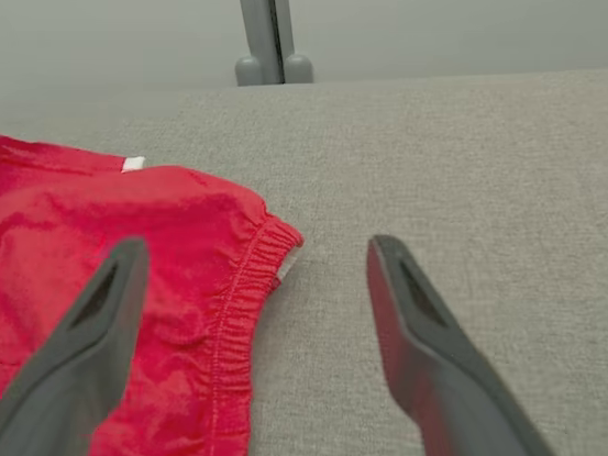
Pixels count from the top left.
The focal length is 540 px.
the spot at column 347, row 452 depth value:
8.0 inches
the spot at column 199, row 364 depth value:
8.6 inches
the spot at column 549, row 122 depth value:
13.9 inches
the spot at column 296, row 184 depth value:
12.6 inches
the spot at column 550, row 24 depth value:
27.2 inches
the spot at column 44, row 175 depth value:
12.8 inches
